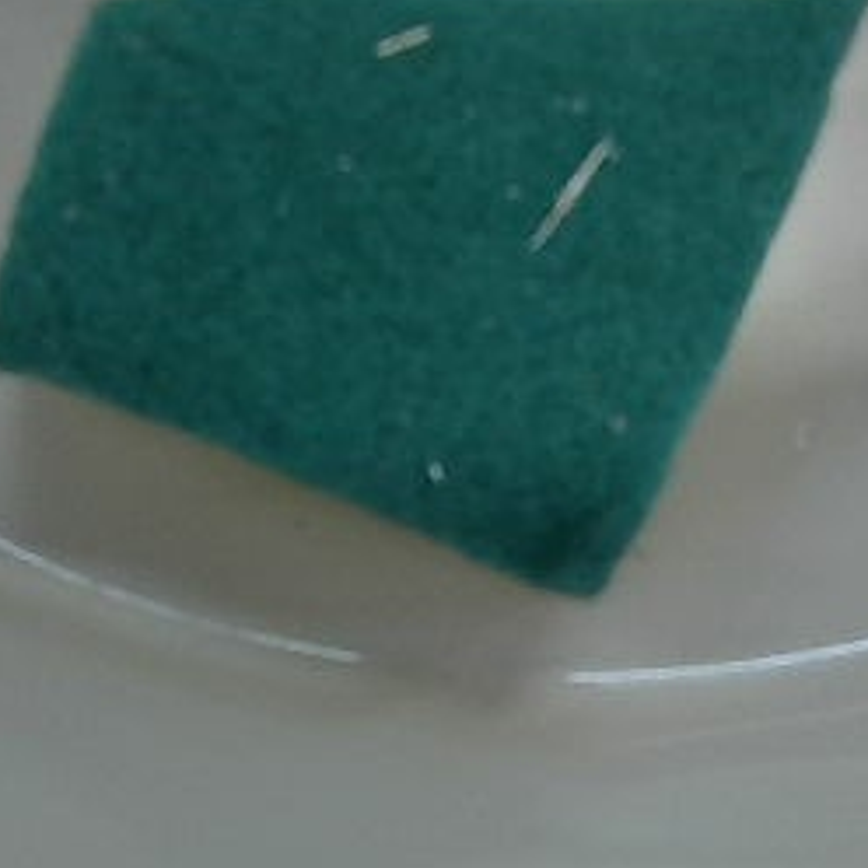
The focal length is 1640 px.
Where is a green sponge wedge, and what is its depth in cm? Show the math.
Pixel: (425, 246)
Endpoints: (86, 29), (748, 296)
Span in the image = √((748 - 86)² + (296 - 29)²) = 714 px
Physical span ≈ 6.7 cm
Distance from the camera = focal length · physical span / span in the image = 1640 · 6.7 / 714 = 15.4 cm
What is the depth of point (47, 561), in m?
0.174
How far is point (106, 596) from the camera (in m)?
0.175
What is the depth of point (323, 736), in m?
0.165
